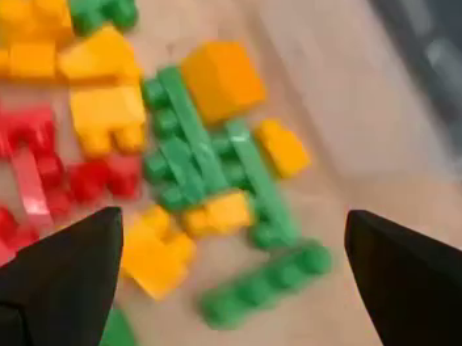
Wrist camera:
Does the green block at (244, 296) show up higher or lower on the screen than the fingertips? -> Lower.
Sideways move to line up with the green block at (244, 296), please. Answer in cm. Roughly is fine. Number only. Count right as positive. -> 3
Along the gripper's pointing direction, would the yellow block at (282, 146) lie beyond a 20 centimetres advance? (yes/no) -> Yes.
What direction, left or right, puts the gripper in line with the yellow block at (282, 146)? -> right
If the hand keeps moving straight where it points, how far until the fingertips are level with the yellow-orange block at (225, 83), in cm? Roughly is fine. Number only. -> 28
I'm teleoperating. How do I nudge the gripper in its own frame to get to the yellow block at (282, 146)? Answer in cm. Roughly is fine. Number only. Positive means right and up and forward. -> (7, -8, 28)
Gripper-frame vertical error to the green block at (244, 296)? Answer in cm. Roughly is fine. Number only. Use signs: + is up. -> -20
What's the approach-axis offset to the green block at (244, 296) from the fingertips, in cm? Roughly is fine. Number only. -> 21
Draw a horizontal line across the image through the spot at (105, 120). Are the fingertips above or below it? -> Below.
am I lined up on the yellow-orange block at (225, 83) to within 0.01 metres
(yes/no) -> No.
